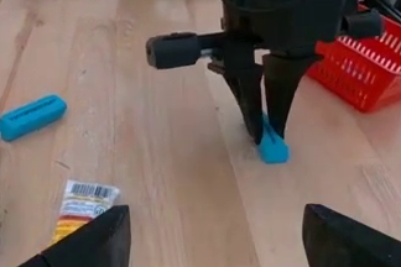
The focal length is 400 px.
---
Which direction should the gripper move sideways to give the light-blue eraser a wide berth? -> Right
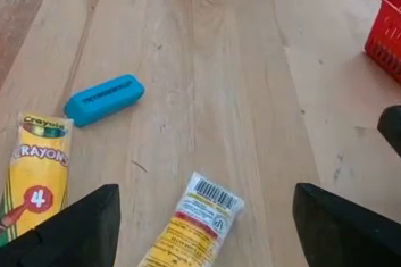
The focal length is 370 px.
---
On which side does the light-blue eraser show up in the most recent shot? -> Left
